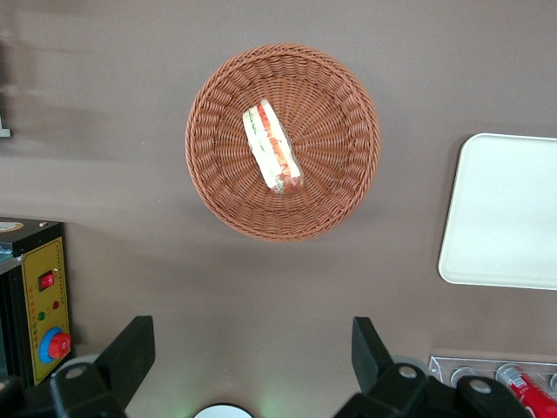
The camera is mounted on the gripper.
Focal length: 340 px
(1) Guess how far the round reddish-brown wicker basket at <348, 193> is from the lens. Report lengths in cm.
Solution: Roughly 53.7 cm
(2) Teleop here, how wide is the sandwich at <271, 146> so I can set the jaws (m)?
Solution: Roughly 0.052 m
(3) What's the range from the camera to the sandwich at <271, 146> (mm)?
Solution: Roughly 467 mm
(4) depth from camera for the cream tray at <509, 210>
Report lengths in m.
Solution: Roughly 0.583 m
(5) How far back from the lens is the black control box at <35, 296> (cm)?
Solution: Roughly 52.9 cm
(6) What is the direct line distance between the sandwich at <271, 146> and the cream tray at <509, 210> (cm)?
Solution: Roughly 43.6 cm
